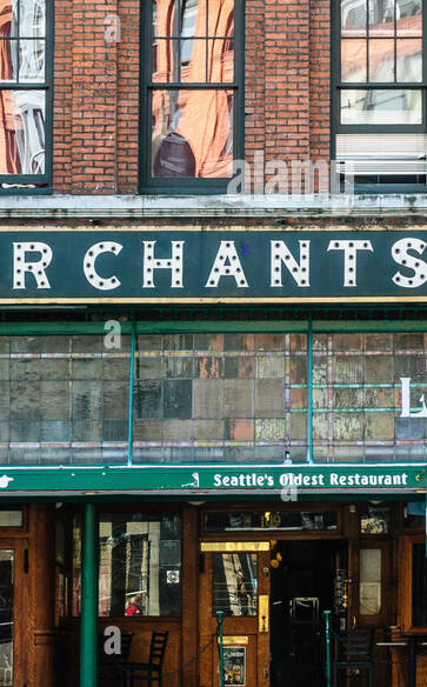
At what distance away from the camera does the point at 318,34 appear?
20272 mm

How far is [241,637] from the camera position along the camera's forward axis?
2067 centimetres

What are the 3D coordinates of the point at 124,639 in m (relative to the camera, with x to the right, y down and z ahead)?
(-0.99, 3.29, 20.72)

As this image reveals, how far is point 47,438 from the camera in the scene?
20172mm

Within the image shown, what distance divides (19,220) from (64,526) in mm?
3507

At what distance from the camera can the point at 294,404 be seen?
65.6 ft

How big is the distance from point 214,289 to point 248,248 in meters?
0.57

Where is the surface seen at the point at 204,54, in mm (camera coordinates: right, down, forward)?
(-109, -3258, 20541)

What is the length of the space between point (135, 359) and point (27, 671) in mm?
3604

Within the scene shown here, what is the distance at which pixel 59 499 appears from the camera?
1975 centimetres

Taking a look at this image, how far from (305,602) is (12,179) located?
19.0 ft

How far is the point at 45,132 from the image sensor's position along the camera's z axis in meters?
20.6

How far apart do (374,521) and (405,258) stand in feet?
10.3

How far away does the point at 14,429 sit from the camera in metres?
20.2

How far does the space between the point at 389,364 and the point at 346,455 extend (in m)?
1.11

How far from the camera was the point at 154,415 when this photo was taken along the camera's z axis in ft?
65.9

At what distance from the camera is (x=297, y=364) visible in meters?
20.0

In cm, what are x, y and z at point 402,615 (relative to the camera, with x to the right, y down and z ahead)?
(207, 297, 2012)
